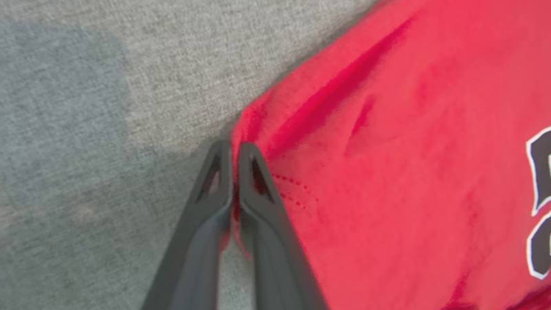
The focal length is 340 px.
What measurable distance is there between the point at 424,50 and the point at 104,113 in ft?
0.384

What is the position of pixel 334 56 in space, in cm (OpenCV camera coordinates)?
(1.9, -3.3, 11.5)

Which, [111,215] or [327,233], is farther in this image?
[327,233]

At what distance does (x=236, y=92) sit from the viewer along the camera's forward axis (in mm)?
104

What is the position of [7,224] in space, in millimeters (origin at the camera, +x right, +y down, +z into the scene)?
(-72, 19, 80)

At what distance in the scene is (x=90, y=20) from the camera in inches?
3.17

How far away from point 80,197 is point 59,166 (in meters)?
0.011

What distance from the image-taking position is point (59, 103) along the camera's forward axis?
0.081 meters

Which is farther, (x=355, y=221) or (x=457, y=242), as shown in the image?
(x=457, y=242)

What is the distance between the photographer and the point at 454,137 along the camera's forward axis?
149mm

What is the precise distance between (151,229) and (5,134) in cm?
4.9

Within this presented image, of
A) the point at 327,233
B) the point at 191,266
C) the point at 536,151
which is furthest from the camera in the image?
the point at 536,151

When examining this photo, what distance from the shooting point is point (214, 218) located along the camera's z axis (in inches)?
2.95

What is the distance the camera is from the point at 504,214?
17.5cm

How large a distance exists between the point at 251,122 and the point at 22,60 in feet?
0.217

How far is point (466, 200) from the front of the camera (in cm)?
16.0

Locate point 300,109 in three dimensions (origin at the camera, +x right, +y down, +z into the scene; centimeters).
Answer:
(0.8, -1.5, 11.3)

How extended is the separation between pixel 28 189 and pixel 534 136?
0.690ft

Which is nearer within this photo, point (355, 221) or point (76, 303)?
point (76, 303)

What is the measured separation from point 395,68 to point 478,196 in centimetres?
7.6

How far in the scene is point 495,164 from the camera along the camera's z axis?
165 millimetres

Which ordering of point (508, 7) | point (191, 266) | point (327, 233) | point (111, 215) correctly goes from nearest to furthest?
point (191, 266) < point (111, 215) < point (327, 233) < point (508, 7)

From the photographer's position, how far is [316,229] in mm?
126
